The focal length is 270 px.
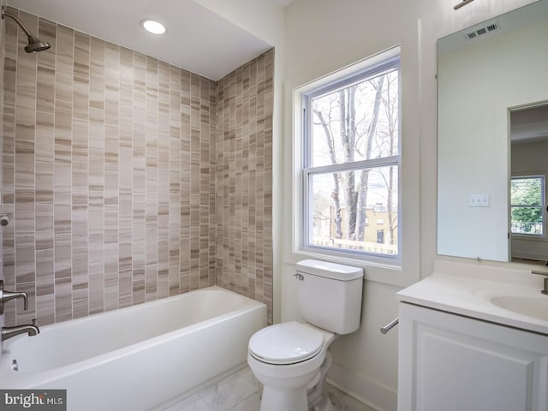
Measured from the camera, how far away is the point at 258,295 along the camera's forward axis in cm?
224

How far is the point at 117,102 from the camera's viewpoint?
205cm

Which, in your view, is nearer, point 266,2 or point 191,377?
point 191,377

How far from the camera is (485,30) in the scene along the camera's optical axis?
1.24m

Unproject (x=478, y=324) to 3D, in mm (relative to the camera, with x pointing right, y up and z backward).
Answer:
(660, -386, -857)

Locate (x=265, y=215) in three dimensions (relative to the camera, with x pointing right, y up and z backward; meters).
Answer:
(-0.07, -0.08, -2.18)

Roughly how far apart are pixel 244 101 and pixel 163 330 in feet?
6.79

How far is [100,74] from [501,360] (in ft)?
8.94

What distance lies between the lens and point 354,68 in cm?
176

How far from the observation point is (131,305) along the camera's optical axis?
2123 millimetres

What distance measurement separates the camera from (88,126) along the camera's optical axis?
193 cm

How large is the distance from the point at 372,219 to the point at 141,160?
1852mm

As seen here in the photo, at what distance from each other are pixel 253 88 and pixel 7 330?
225 centimetres

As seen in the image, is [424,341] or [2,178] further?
[2,178]

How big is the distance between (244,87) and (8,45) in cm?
157

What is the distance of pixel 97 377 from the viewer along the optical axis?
4.40 feet

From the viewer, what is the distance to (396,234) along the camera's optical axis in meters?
1.65

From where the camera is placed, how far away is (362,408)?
158cm

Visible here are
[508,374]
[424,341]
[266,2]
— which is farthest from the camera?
[266,2]

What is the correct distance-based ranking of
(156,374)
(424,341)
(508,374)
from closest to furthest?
(508,374) < (424,341) < (156,374)

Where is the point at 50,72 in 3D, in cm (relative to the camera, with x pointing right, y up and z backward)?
(-150, 89, -178)

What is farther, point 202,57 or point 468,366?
point 202,57

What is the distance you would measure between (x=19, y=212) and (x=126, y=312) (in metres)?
0.98
